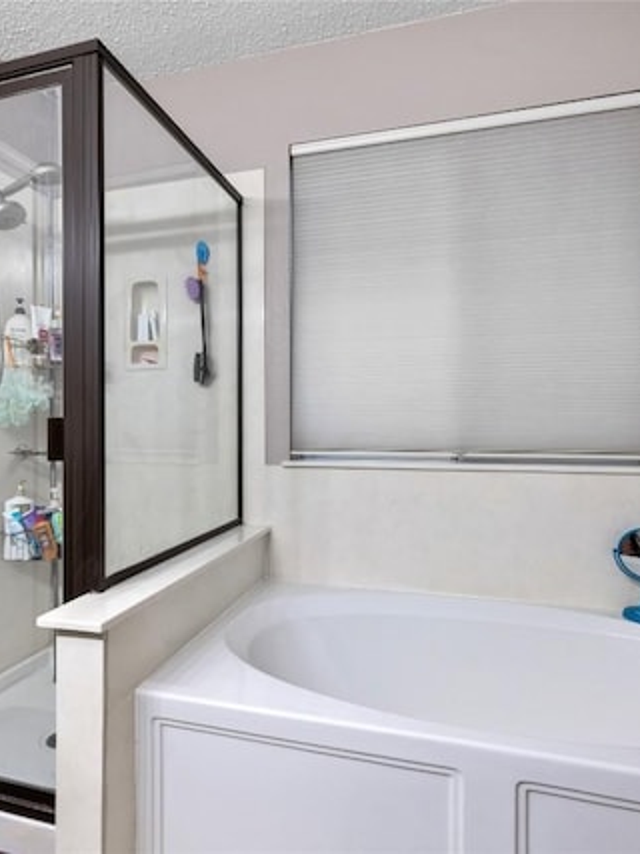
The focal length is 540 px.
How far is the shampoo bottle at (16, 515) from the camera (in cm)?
172.5
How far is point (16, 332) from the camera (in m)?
1.569
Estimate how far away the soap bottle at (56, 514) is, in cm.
137.9
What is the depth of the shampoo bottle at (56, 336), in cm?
133.0
